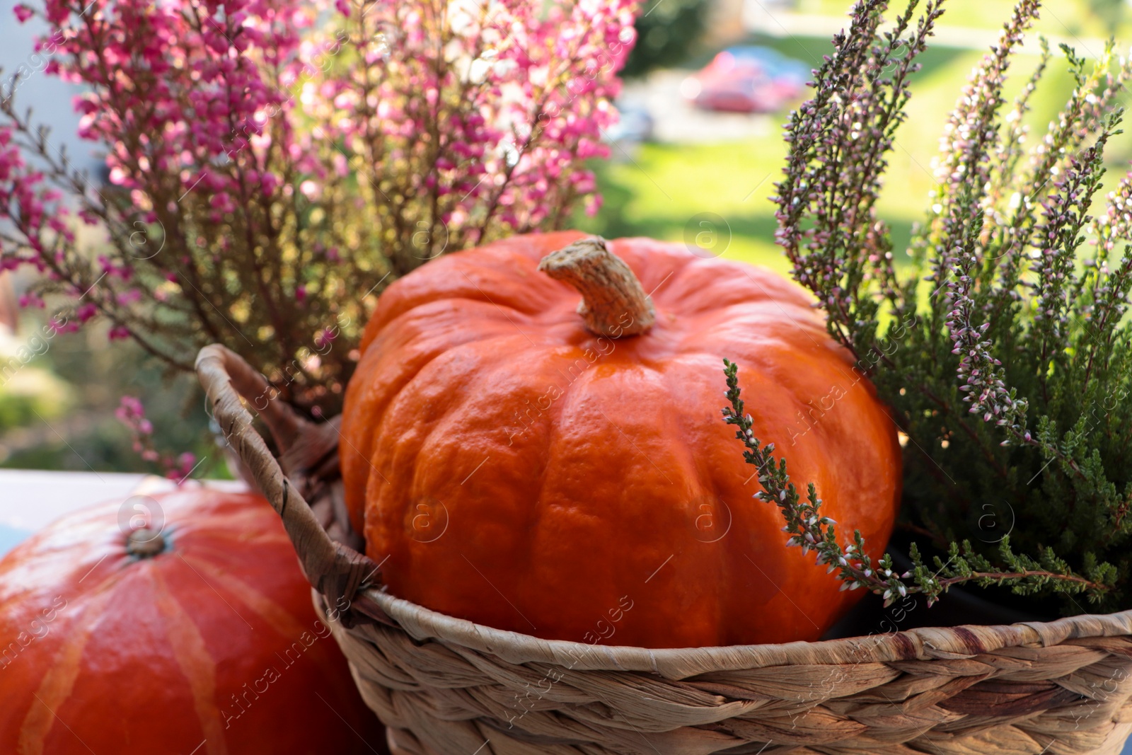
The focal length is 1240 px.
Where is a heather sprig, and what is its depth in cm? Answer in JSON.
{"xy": [882, 569], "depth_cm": 34.0}
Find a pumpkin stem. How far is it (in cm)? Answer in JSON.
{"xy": [603, 288], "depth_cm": 41.2}
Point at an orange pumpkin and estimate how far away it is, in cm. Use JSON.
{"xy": [607, 446], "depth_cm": 37.9}
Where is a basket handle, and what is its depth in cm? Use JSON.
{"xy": [271, 477], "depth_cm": 37.5}
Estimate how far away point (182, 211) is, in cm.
49.5
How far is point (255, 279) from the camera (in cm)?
51.0
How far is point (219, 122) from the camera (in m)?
0.473
